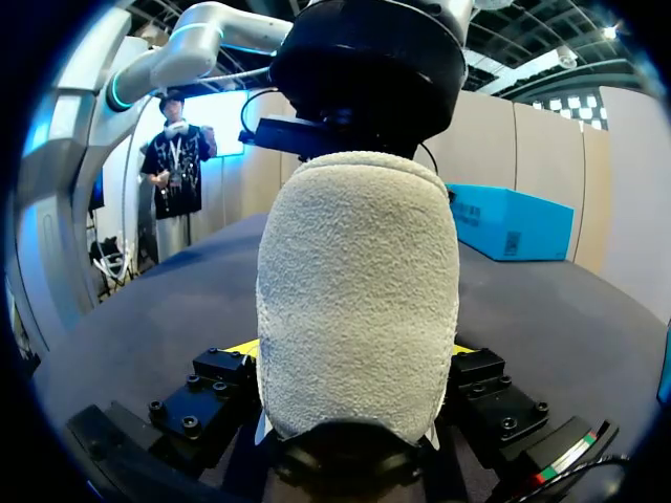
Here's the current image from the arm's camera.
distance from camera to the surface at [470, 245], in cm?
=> 45.2 centimetres
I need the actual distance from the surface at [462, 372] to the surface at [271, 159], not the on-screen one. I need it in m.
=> 2.047 metres
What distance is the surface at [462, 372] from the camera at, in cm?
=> 6.6 centimetres
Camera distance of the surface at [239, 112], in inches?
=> 58.6 inches
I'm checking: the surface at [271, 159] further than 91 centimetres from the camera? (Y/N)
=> Y
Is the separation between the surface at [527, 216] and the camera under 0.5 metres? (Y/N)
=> Y
